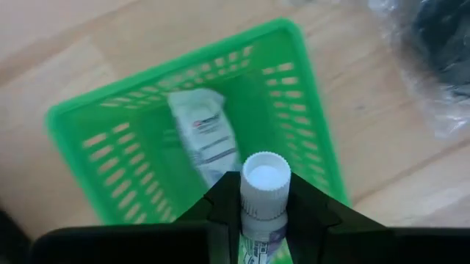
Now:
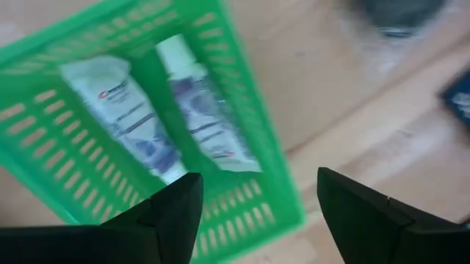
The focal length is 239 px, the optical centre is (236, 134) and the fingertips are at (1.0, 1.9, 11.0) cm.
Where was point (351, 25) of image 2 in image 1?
[416, 81]
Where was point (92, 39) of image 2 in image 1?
[190, 75]
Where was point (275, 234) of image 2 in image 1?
out of view
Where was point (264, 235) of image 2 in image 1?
out of view
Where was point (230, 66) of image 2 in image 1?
[299, 112]
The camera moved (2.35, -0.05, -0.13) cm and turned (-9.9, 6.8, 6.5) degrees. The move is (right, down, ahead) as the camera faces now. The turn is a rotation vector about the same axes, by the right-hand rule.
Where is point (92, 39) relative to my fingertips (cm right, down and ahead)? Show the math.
Match in image 1: (190, 75)
Lens distortion: small
Without the rotation = (190, 75) rotated by (9.9, -6.8, -6.5) degrees = (146, 34)
Parallax in x = 146 - 92 = 54 px
Pixels from centre = 146 - 236 = -90 px
Depth = (focal length * move right - pixels from centre * move ahead) / parallax = (239 * 2.35 - (-90) * (-0.13)) / 54 = (561.65 - 11.7) / 54 = 549.95 / 54 = 10.2 cm
Right of the camera ≈ -6.3 cm
Down from the camera ≈ -4.1 cm
Offset = (right, down, depth) - fingertips = (-6.3, -4.1, 10.2) - (1.0, 1.9, 11.0) = (-7.3, -6.0, -0.8) cm
Would the fingertips close on that exact spot? no
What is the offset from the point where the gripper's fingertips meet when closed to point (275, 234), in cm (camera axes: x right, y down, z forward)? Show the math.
Match in image 1: out of view, so can't triangulate
Depth by eye ≈ 15.3 cm
Right of the camera = (x - centre x) * depth / focal length = (275 - 236) * 15.3 / 239 = 2.5 cm
Down from the camera = (y - centre y) * depth / focal length = (234 - 134) * 15.3 / 239 = 6.4 cm
Offset = (right, down, depth) - fingertips = (2.5, 6.4, 15.3) - (1.0, 1.9, 11.0) = (1.5, 4.5, 4.3) cm
Would the fingertips close on that exact spot? no
